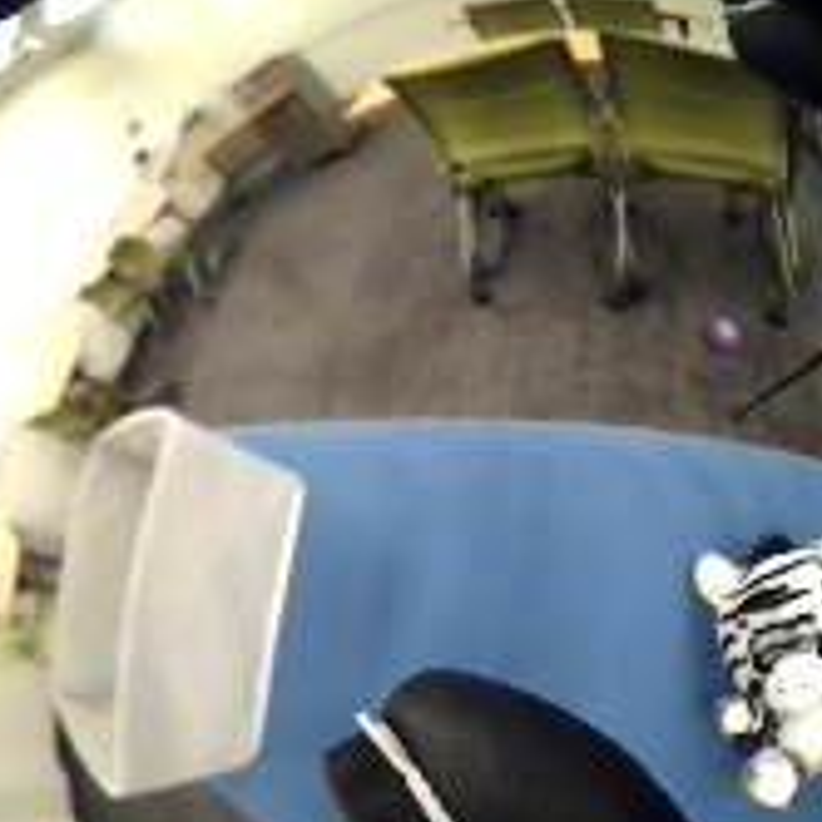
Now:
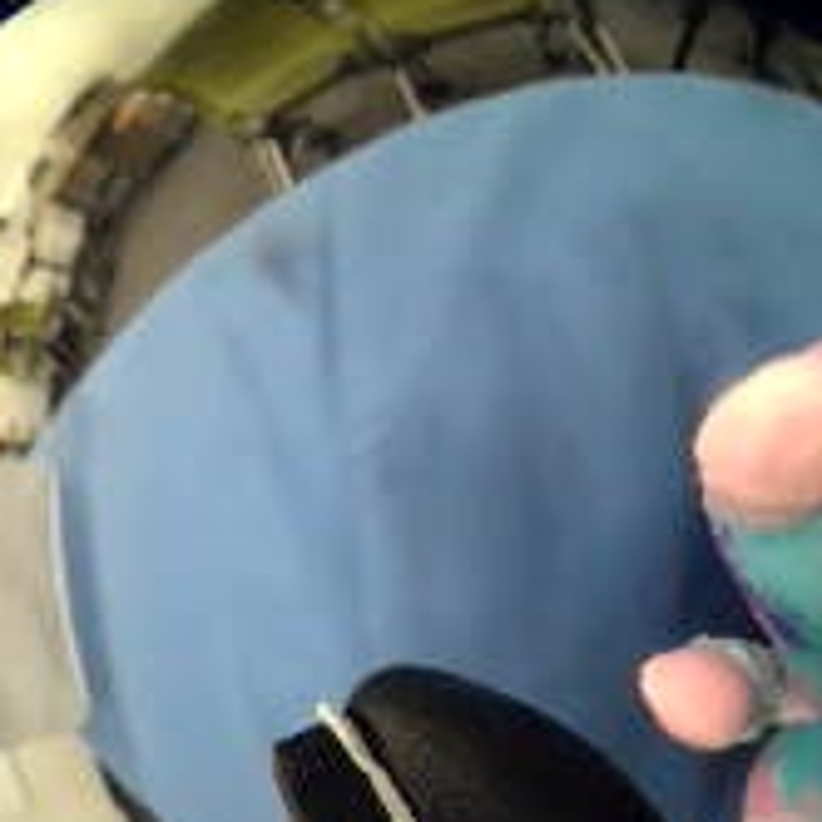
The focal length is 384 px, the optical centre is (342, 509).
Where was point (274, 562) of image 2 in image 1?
[663, 706]
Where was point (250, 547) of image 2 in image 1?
[644, 691]
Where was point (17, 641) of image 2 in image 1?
[215, 672]
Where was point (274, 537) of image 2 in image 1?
[670, 691]
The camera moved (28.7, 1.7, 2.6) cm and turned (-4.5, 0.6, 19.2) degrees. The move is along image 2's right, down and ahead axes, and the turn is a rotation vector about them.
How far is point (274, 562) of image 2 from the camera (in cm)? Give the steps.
Same point in image 1: (663, 706)
Lens distortion: too large to triangulate
Estimated depth ≈ 18.2 cm
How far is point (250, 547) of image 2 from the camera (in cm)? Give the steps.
Same point in image 1: (644, 691)
Lens distortion: too large to triangulate
Estimated depth ≈ 19.3 cm
